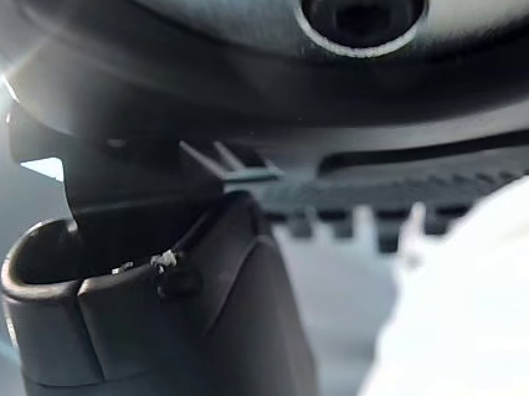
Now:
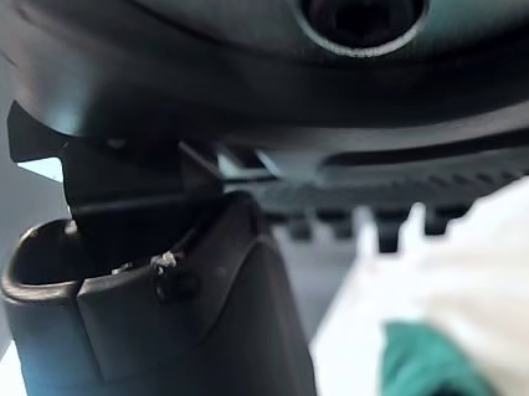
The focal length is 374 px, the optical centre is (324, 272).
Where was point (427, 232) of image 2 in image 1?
on the gripper
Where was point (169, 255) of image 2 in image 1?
on the gripper
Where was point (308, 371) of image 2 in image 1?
on the gripper
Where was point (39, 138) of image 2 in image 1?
on the gripper
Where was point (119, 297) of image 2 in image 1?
on the gripper
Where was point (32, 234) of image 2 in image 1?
on the gripper
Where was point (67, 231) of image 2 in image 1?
on the gripper
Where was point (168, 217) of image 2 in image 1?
on the gripper
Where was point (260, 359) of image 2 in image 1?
on the gripper
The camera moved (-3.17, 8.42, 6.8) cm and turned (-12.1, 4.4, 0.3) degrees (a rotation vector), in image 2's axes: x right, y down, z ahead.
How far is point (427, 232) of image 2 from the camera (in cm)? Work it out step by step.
Same point in image 1: it moves with the camera, so can't triangulate
Depth: about 9.8 cm
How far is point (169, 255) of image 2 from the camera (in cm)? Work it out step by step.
Same point in image 1: it moves with the camera, so can't triangulate
Depth: about 5.3 cm
